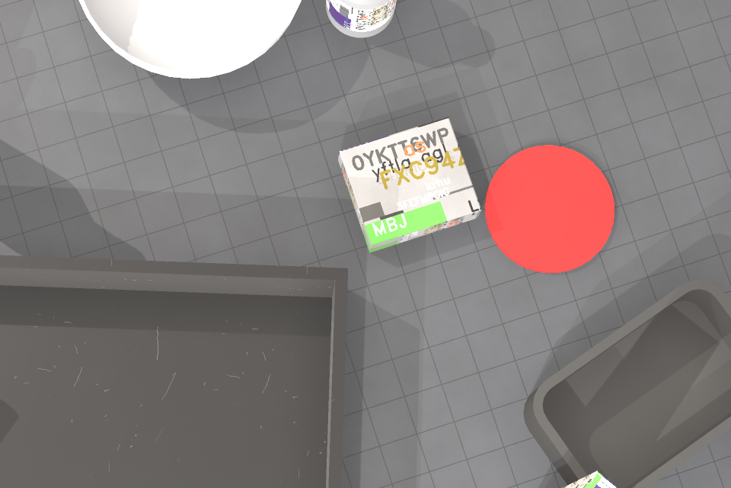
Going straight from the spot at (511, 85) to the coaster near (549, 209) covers 0.3 feet.
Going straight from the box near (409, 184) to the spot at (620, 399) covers 0.7 feet.
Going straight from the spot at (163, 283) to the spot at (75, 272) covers 0.2 feet.
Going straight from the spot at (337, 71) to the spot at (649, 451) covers 1.2 feet.
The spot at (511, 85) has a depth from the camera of 4.7 feet.
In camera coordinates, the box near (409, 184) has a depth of 4.6 feet.
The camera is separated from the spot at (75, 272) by 4.4 feet.
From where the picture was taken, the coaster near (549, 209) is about 4.7 feet away.
